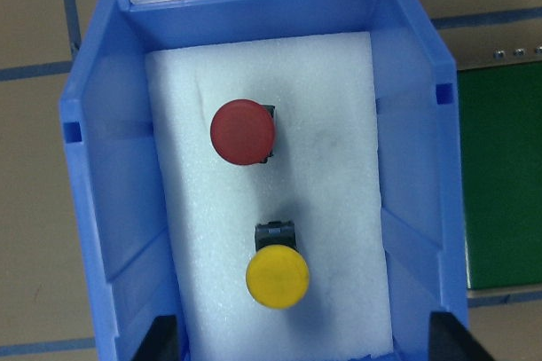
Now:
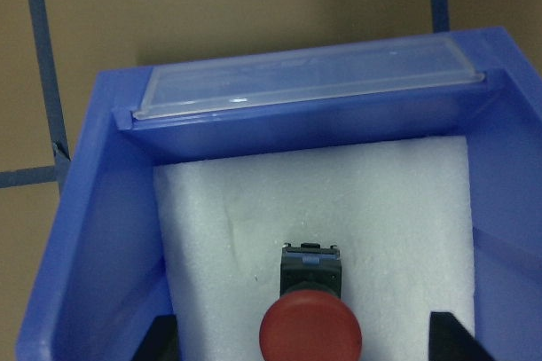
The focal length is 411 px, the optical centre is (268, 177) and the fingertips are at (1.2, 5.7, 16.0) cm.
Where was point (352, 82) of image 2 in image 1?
out of view
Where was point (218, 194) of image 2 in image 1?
[191, 72]
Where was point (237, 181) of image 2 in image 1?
[205, 62]
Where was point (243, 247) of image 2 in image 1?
[209, 111]
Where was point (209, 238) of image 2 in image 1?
[185, 105]
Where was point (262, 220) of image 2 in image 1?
[223, 92]
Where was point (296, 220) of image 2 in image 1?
[247, 92]
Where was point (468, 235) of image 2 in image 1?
[372, 105]
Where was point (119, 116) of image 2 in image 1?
[120, 1]
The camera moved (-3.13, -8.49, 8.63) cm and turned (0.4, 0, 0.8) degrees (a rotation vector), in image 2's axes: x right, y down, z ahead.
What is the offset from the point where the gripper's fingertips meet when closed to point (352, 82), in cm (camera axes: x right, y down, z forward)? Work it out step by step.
In image 1: out of view, so can't triangulate
Depth by eye ~ 18.7 cm
Right of the camera = (x - centre x) * depth / focal length = (352 - 268) * 18.7 / 411 = 3.8 cm
Down from the camera = (y - centre y) * depth / focal length = (82 - 177) * 18.7 / 411 = -4.3 cm
From the fingertips = (right, down, depth) - fingertips = (3.8, -4.3, 18.7) - (1.2, 5.7, 16.0) = (2.6, -10.0, 2.7) cm
Between the fingers? no
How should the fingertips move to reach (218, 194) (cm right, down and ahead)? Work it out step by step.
In image 1: (191, 72)
Lens distortion: small
With the camera's turn undone = (191, 72) rotated by (-0.4, 0, -0.8) degrees = (190, 76)
Shift in y = 76 - 194 = -118 px
Pixels from centre = 76 - 177 = -101 px
Depth = (focal length * move down - pixels from centre * move ahead) / shift = (411 * (-8.49) - (-101) * 8.63) / (-118) = (-3489.39 - (-871.63)) / (-118) = -2617.76 / (-118) = 22.2 cm
Right of the camera = (x - centre x) * depth / focal length = (218 - 268) * 22.2 / 411 = -2.7 cm
Down from the camera = (y - centre y) * depth / focal length = (194 - 177) * 22.2 / 411 = 0.9 cm
From the fingertips = (right, down, depth) - fingertips = (-2.7, 0.9, 22.2) - (1.2, 5.7, 16.0) = (-3.9, -4.8, 6.2) cm
Between the fingers? no
